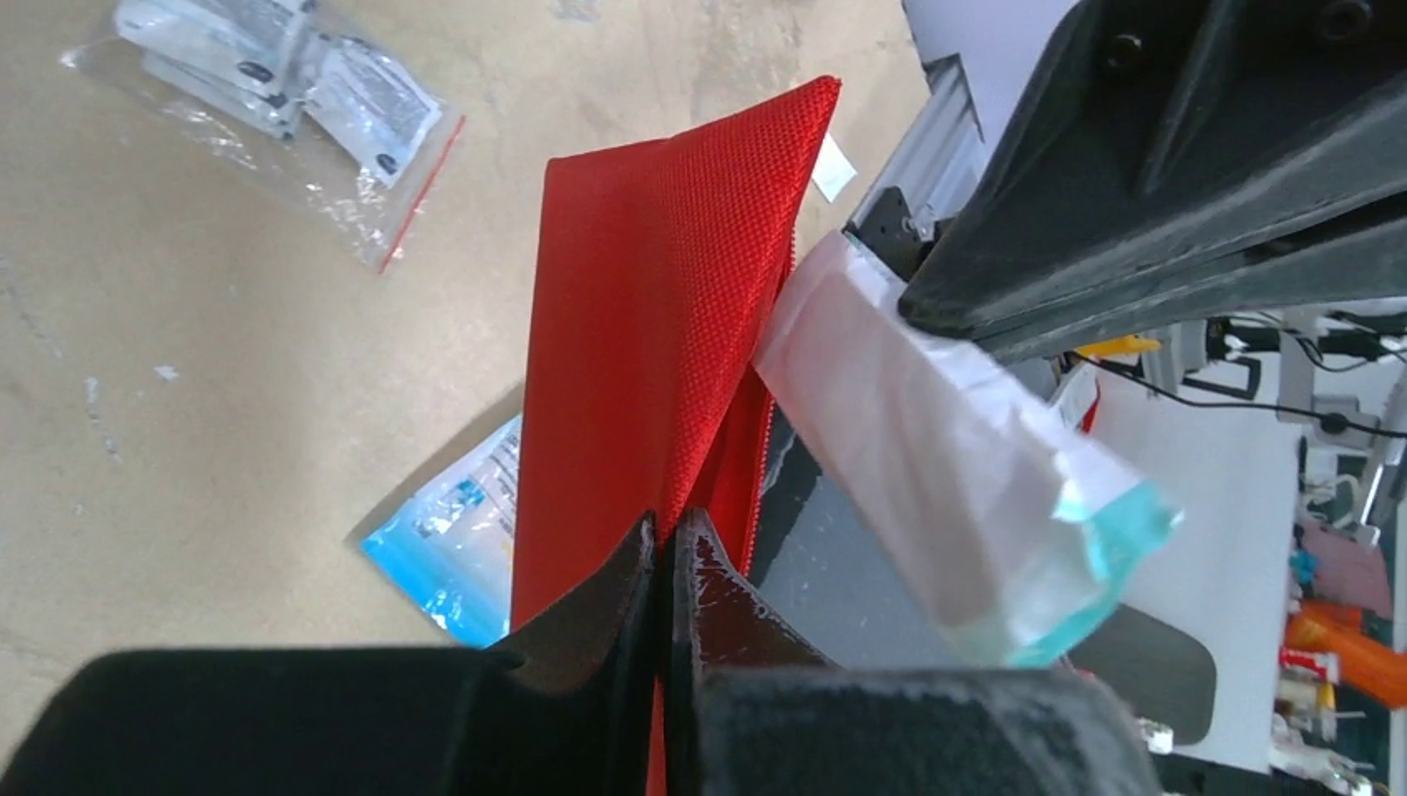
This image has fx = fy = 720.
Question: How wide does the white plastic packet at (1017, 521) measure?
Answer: My estimate is 0.027 metres.

